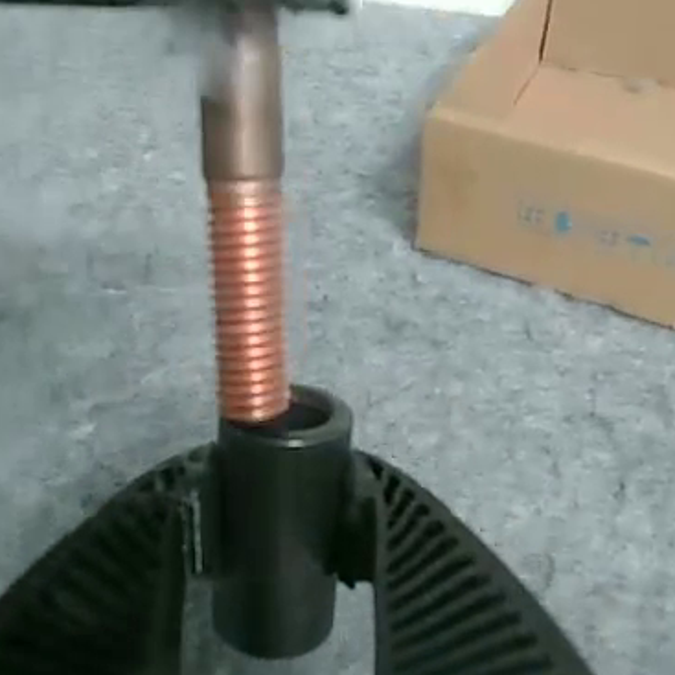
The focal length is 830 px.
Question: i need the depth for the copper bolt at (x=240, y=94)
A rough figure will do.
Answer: 10 cm.

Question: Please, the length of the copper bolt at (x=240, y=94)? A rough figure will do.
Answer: 5 cm.

